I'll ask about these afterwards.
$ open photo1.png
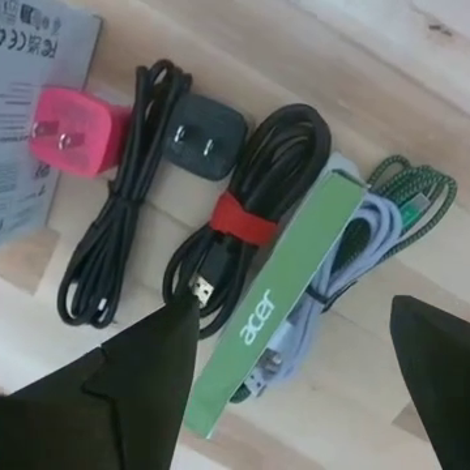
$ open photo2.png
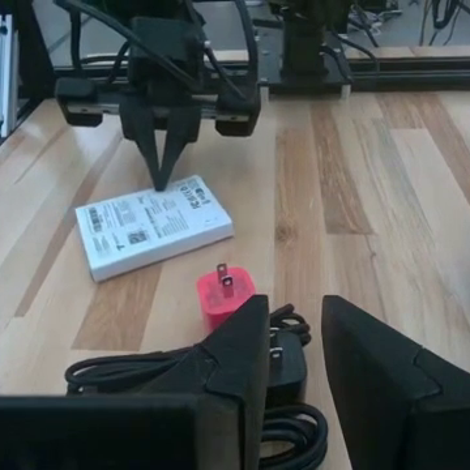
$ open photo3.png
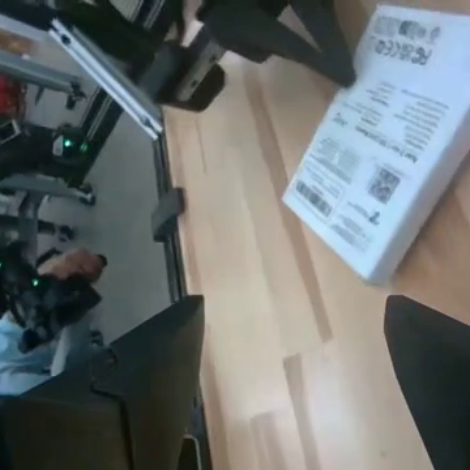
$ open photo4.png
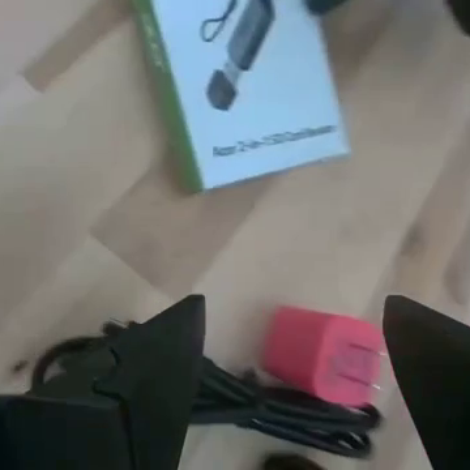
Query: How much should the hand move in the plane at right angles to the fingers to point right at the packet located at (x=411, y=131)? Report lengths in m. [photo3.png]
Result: Translate 0.059 metres right and 0.034 metres up.
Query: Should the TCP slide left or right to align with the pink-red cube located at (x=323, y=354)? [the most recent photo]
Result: The answer is right.
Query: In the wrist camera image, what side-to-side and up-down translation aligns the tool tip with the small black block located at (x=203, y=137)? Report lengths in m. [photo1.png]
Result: Slide 0.034 metres left and 0.032 metres up.
